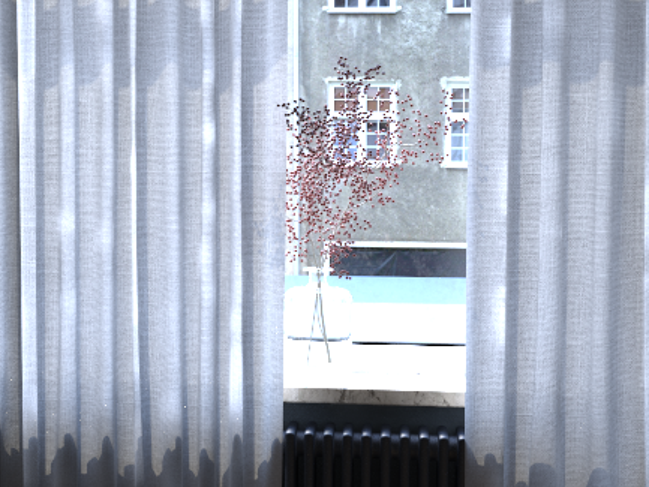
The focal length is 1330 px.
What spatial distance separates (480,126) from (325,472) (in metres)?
0.91

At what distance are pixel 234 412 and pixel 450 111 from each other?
98 centimetres

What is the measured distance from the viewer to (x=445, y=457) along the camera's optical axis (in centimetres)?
323

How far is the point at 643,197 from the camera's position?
3.10 metres

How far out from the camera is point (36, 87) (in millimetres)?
3151

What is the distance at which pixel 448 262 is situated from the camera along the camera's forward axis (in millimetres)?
3567

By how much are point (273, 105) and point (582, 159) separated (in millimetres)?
723

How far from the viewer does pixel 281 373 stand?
324 centimetres

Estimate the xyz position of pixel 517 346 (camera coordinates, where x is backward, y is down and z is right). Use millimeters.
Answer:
(-3136, 239, 444)

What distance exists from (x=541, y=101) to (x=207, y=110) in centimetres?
78

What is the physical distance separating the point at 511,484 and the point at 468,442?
0.14 m

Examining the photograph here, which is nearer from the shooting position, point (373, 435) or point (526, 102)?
point (526, 102)

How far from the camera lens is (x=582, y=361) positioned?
10.3 ft

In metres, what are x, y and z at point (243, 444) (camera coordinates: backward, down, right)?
(-3.19, 0.48, -0.20)

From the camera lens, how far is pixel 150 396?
3.19 meters

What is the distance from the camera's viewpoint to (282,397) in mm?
3247

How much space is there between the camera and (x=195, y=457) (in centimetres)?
320

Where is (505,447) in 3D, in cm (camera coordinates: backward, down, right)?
(-316, 48, 42)

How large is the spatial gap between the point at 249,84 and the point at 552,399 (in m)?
1.03
